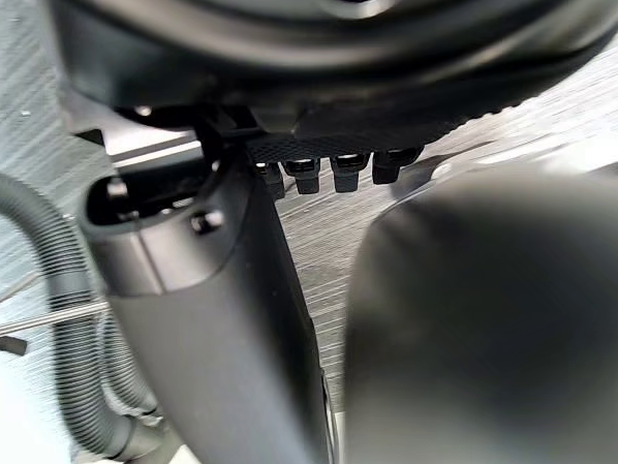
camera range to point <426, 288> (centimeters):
13.0
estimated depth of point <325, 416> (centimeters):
8.5
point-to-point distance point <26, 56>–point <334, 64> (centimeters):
99.4
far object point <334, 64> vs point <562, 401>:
point <562, 401>
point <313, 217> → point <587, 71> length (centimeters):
53.4
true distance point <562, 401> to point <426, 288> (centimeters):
6.5
